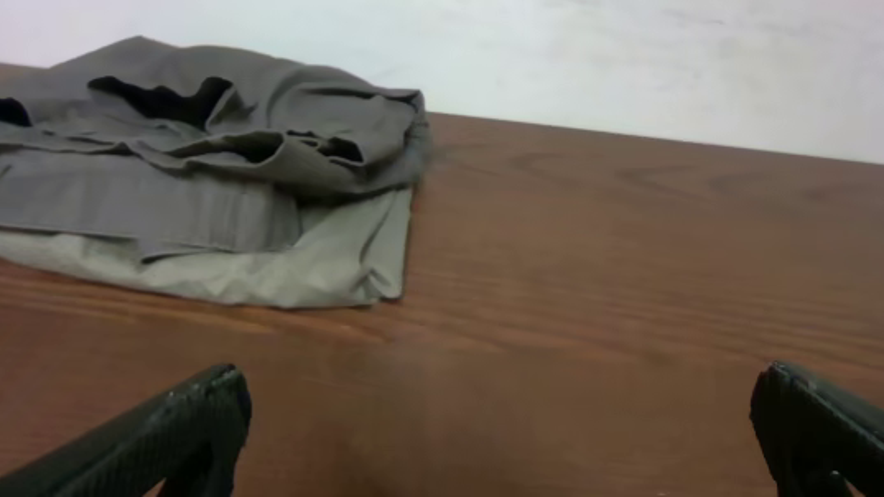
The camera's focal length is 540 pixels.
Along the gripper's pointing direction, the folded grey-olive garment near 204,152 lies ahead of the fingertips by two hundred twenty-seven millimetres.
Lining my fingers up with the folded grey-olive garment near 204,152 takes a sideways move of one hundred seventy-nine millimetres to the left.
